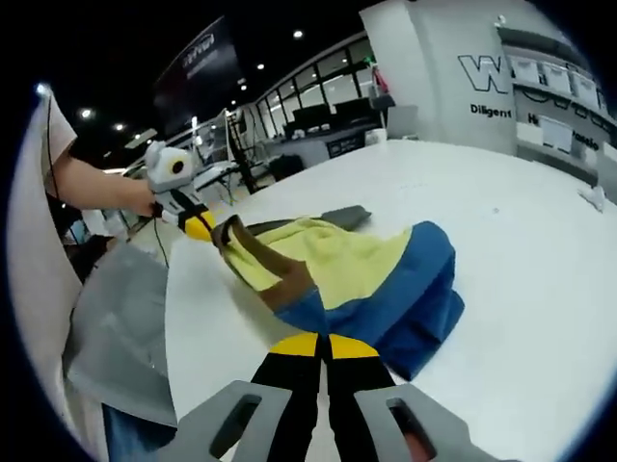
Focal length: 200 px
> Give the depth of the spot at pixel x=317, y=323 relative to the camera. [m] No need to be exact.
0.12 m
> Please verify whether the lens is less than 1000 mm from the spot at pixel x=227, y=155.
Yes
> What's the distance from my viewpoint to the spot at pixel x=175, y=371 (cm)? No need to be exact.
19 cm
